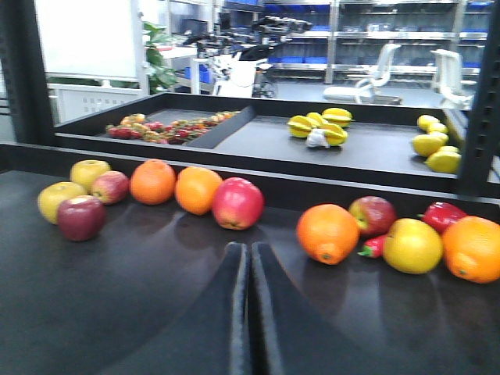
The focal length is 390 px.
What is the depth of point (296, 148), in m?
1.180
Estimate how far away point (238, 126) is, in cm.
140.5
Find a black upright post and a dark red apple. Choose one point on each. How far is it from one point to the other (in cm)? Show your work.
Black upright post: pixel (481, 117), depth ≈ 66.4 cm
Dark red apple: pixel (81, 217), depth ≈ 64.5 cm
Offset across the image ≈ 69.4 cm
Depth offset = 66.4 - 64.5 = 1.9 cm
Distance = sqrt(offset across the image^2 + depth offset^2) = sqrt(69.4^2 + 1.9^2) = 69.4 cm
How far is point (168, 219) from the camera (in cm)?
74.7
